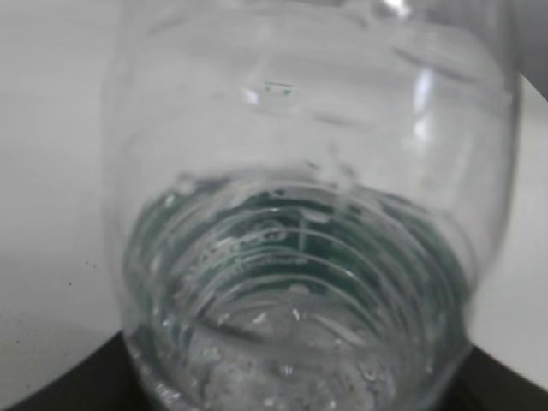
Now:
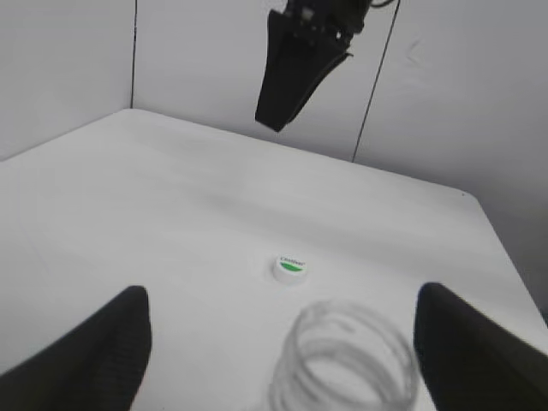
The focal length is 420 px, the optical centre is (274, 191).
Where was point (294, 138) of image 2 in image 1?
out of view
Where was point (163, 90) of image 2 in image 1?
out of view
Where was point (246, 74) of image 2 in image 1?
out of view
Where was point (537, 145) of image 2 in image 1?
out of view
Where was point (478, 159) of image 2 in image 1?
out of view
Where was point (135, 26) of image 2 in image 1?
out of view
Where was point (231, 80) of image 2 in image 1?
out of view
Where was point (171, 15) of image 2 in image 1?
out of view
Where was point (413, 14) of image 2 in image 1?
out of view
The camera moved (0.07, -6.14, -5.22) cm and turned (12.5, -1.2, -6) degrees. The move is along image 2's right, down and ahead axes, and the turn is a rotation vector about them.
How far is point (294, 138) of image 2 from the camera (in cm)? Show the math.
Same point in image 1: out of view, so can't triangulate
Depth ≈ 69.2 cm
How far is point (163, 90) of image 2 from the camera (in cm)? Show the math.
Same point in image 1: out of view, so can't triangulate
Depth ≈ 70.4 cm
